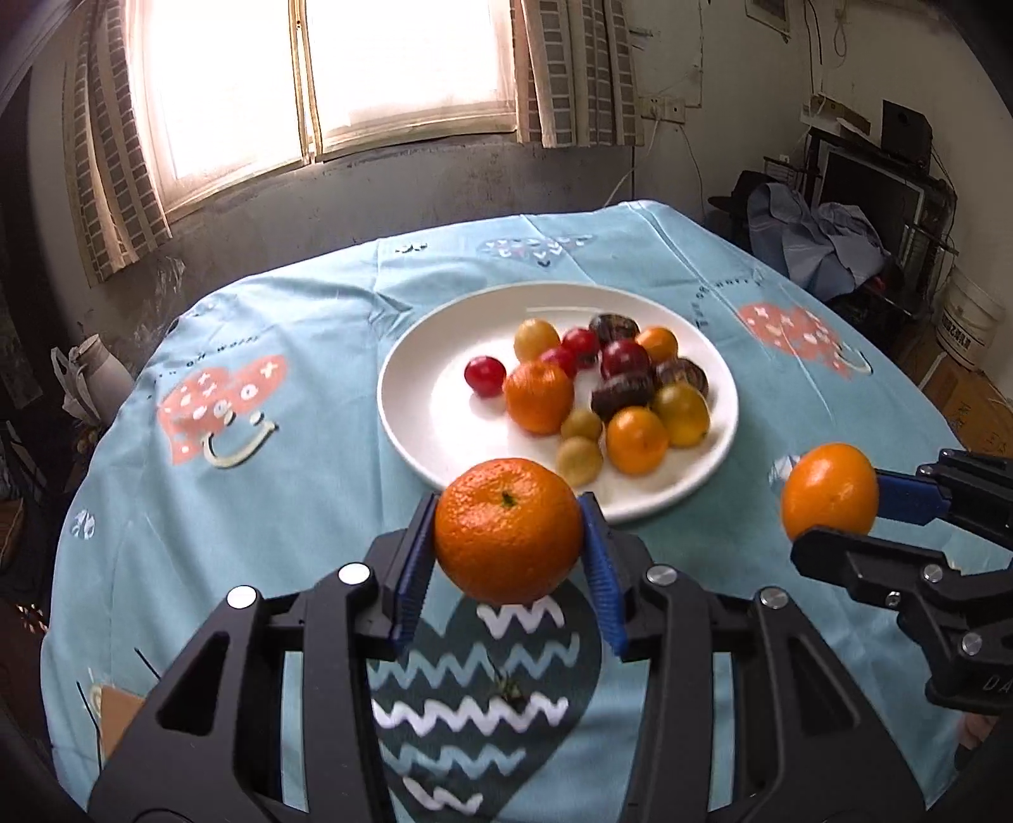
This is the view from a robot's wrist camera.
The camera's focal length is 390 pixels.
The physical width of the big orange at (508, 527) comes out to 4.1 centimeters.
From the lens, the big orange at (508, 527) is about 9.4 centimeters away.
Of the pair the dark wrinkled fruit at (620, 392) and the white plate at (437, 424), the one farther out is the white plate.
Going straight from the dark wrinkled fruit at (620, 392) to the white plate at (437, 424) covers 12.4 centimeters.
